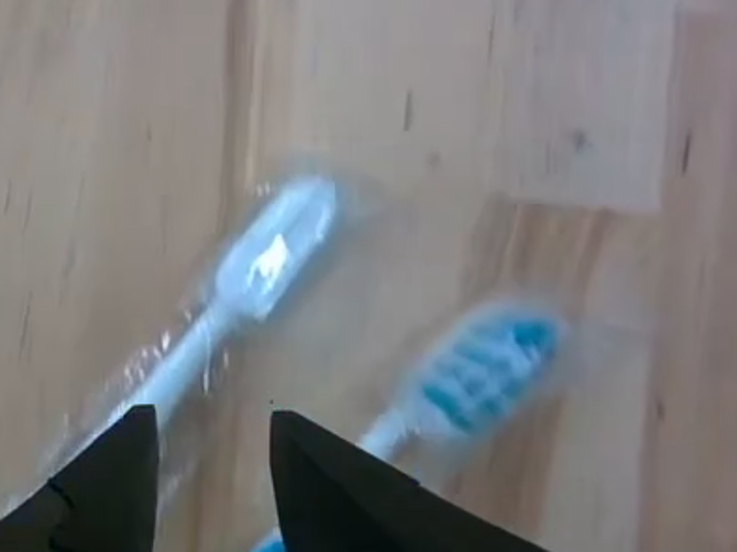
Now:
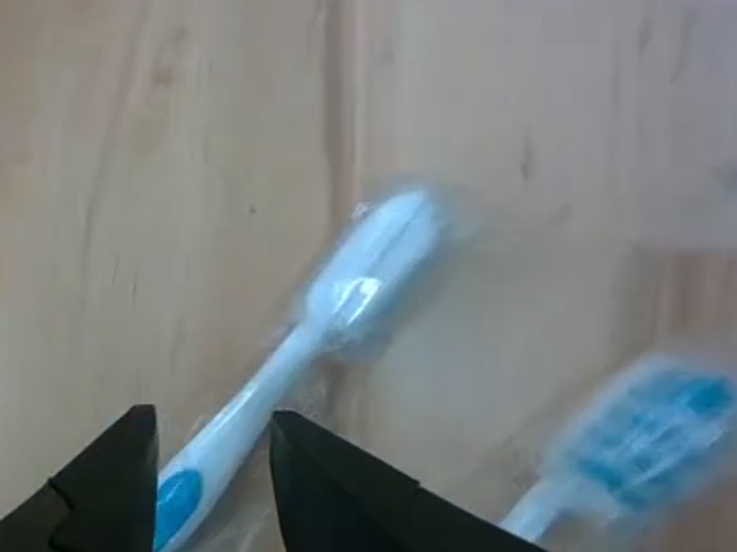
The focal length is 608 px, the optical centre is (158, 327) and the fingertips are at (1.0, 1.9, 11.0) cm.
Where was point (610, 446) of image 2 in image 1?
[450, 377]
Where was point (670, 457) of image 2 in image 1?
[498, 385]
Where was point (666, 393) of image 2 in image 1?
[499, 331]
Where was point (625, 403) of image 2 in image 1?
[466, 339]
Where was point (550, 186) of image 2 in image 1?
[426, 141]
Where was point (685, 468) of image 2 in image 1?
[509, 394]
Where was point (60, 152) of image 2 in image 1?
out of view
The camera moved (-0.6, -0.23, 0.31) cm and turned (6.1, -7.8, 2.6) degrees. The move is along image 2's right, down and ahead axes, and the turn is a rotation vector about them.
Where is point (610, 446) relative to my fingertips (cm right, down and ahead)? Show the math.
Match in image 1: (450, 377)
Lens distortion: small
Corrected for the turn = (450, 377) rotated by (-6.1, 7.8, -2.6) degrees = (569, 433)
Disparity in x = 569 - 610 = -41 px
Pixels from centre = 569 - 158 = 411 px
Depth = (focal length × move right - pixels from centre × move ahead) / disparity = (608 × (-0.6) - 411 × 0.31) / (-41) = (-364.8 - 127.41) / (-41) = -492.21 / (-41) = 12.0 cm
Right of the camera = (x - centre x) × depth / focal length = (610 - 158) × 12.0 / 608 = 8.9 cm
Down from the camera = (y - centre y) × depth / focal length = (446 - 327) × 12.0 / 608 = 2.3 cm
From the fingertips = (right, down, depth) - fingertips = (8.9, 2.3, 12.0) - (1.0, 1.9, 11.0) = (7.9, 0.4, 1.0) cm
Is that point where the fingertips would close? no
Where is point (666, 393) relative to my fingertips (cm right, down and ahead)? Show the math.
Match in image 1: (499, 331)
Lens distortion: too large to triangulate
Estimated depth ≈ 11.0 cm
Right of the camera = (x - centre x) × depth / focal length = (666 - 158) × 11.0 / 608 = 9.2 cm
Down from the camera = (y - centre y) × depth / focal length = (393 - 327) × 11.0 / 608 = 1.2 cm
From the fingertips = (right, down, depth) - fingertips = (9.2, 1.2, 11.0) - (1.0, 1.9, 11.0) = (8.2, -0.7, 0.0) cm
Is that point where the fingertips would close? no
